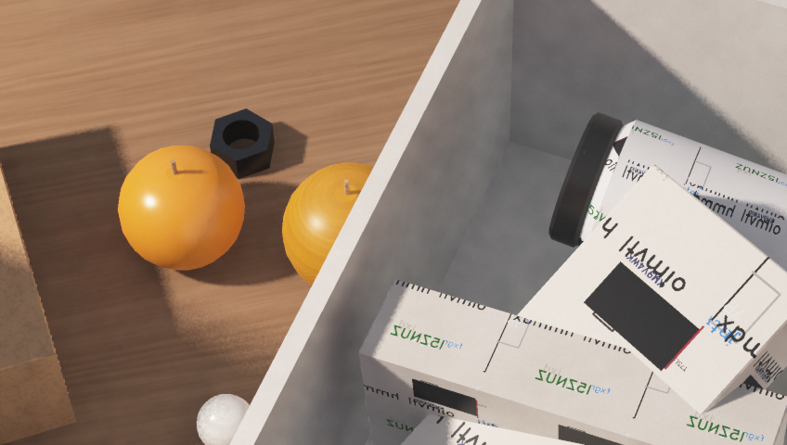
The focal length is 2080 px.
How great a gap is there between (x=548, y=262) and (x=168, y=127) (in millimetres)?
231

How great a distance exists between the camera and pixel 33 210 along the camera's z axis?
1.140 metres

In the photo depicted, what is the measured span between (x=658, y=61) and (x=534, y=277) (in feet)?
0.443

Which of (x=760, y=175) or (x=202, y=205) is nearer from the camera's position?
(x=760, y=175)

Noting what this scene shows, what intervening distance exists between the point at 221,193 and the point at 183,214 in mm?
24

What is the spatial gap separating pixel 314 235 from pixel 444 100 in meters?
0.116

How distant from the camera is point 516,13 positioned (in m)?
1.067

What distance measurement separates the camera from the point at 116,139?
1.168m

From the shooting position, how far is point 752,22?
1.003 metres

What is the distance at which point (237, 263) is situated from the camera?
1.116 m

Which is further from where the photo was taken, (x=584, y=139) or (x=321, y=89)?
(x=321, y=89)

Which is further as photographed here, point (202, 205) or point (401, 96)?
point (401, 96)

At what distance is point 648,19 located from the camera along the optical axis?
1031 millimetres

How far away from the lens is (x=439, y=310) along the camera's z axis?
915mm

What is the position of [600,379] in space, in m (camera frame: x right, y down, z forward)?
(0.089, 0.067, 0.887)

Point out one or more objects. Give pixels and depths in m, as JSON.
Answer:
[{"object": "ball", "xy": [221, 419], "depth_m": 1.027}]

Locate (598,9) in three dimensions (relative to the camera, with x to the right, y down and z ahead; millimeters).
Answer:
(102, -107, 1040)

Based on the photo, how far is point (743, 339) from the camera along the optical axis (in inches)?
34.52
